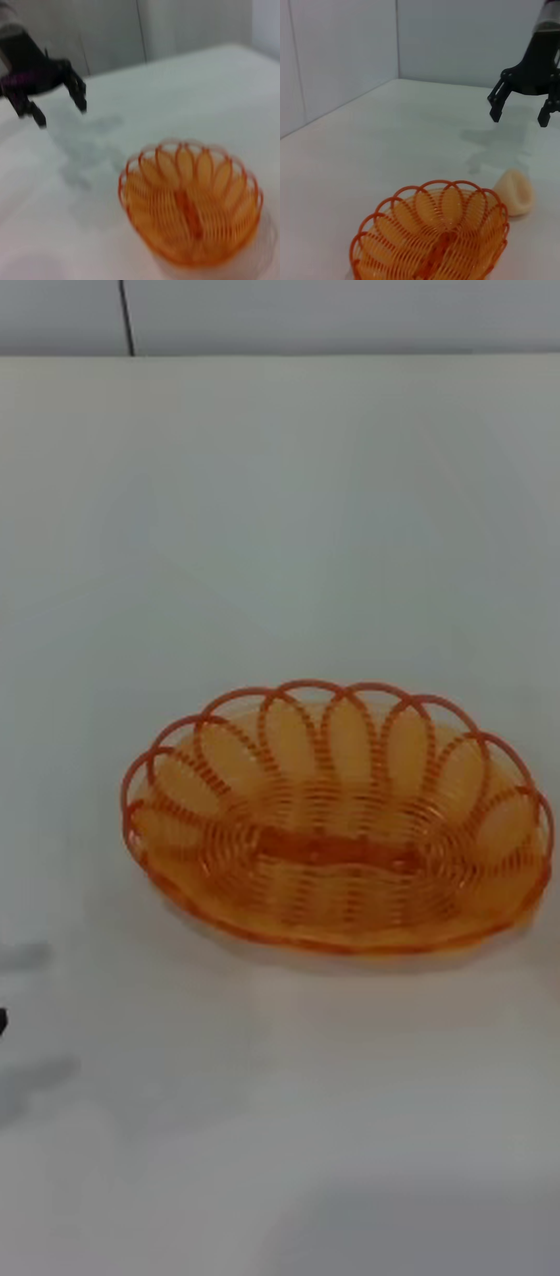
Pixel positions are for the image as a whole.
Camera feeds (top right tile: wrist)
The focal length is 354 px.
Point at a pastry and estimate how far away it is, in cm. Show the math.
Location: (515, 191)
Opposite edges: (504, 173), (528, 212)
Span in the image = √((528 - 504)² + (212 - 173)²) = 46 px
Physical span ≈ 5.4 cm
Distance from the camera = focal length × physical span / span in the image = 354 × 5.4 / 46 = 41.6 cm
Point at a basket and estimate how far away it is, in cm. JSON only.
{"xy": [431, 233], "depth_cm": 37.3}
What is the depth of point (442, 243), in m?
0.357
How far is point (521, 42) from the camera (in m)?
0.834
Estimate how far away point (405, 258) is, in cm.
33.9
